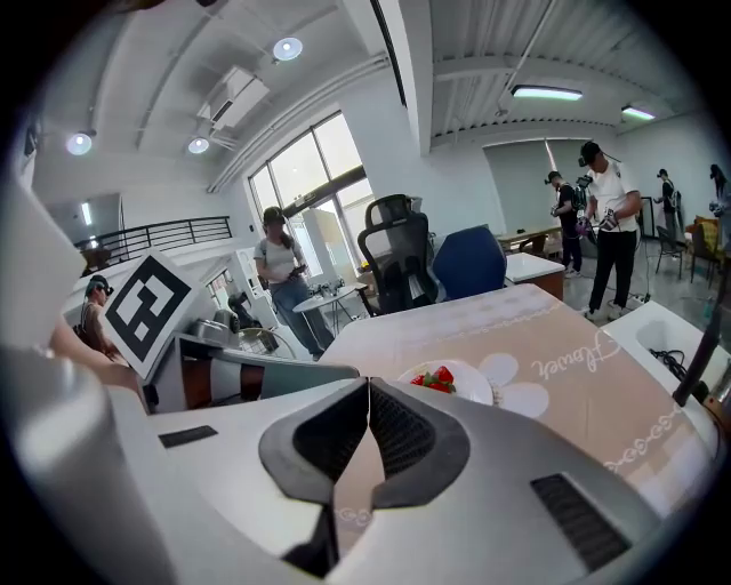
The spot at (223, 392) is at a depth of 0.077 m.
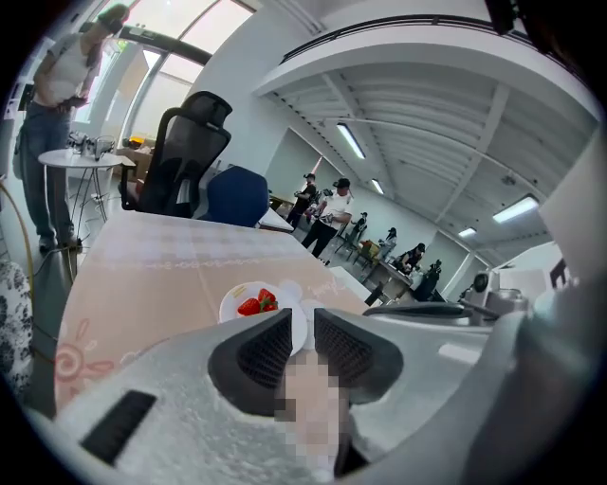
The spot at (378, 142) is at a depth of 2.536 m.
